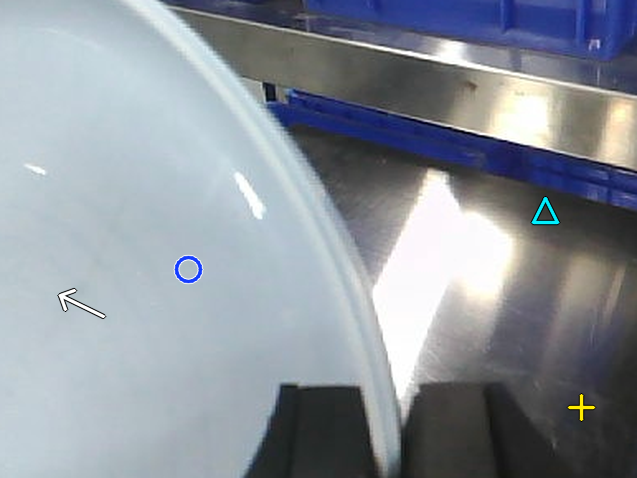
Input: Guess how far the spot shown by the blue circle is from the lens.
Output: About 14.1 cm
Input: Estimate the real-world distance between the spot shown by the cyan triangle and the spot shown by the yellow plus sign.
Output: About 20.7 cm
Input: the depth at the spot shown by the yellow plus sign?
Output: About 46.6 cm
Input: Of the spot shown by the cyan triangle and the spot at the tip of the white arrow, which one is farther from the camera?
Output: The spot shown by the cyan triangle
